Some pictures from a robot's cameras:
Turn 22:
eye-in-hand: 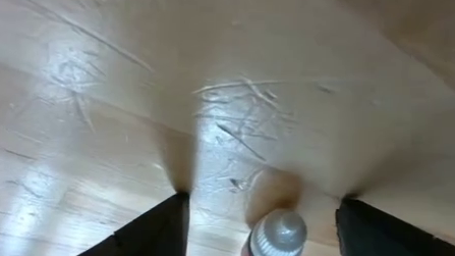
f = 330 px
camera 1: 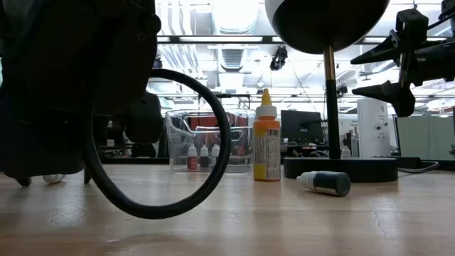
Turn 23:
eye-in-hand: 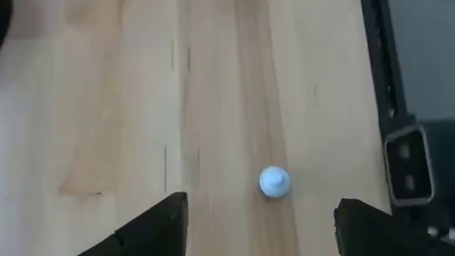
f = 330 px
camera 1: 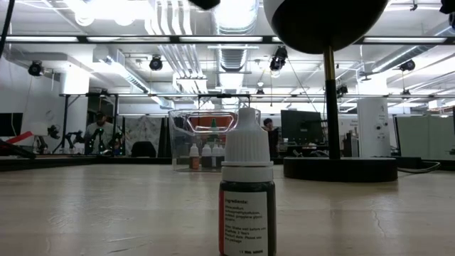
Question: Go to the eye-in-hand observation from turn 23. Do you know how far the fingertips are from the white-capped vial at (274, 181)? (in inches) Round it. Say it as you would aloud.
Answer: three inches

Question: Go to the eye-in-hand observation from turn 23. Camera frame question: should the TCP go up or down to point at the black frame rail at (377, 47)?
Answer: up

